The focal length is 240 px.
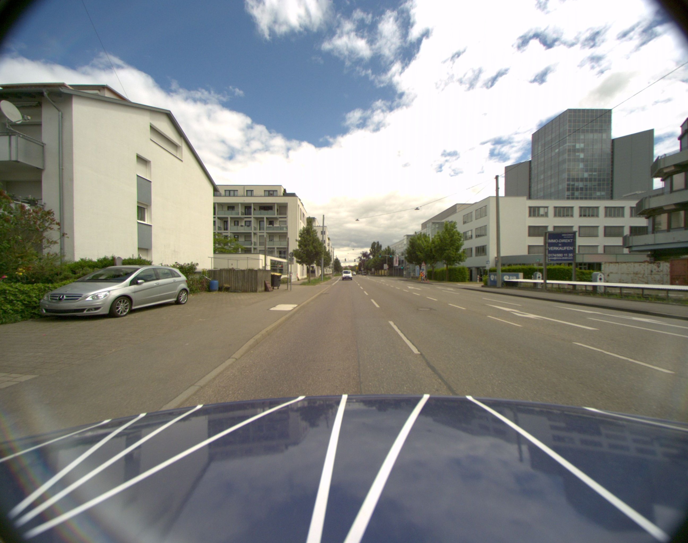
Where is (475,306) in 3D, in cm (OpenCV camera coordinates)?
(562, 141, 1043)

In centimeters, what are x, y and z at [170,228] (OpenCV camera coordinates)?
(-1196, -311, 1655)

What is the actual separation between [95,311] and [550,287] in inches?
1051

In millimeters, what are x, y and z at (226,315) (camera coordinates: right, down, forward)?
(-4219, 1464, 8558)

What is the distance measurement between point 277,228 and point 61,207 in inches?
1394

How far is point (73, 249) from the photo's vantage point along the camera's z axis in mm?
10687

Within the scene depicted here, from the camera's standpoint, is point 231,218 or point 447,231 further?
point 231,218

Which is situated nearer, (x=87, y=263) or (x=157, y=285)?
(x=157, y=285)

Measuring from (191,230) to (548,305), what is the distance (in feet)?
76.4

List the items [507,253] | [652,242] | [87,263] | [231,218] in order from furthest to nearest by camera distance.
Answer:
[231,218] > [507,253] > [652,242] > [87,263]

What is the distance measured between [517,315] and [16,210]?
1546 cm

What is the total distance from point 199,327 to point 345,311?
199 inches

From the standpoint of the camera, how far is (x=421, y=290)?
19.0 m

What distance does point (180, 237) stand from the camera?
17.5 meters

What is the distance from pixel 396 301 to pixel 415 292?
5.21 m

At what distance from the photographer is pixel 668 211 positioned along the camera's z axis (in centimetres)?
2360

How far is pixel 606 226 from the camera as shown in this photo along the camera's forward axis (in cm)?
4569

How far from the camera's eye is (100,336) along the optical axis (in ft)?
18.4

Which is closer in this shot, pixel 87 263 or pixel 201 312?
pixel 201 312

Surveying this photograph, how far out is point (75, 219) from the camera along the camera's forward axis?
1073 centimetres

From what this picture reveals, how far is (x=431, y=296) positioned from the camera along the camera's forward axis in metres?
14.3

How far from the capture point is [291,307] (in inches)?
407

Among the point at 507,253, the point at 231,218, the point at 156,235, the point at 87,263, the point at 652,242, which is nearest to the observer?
the point at 87,263
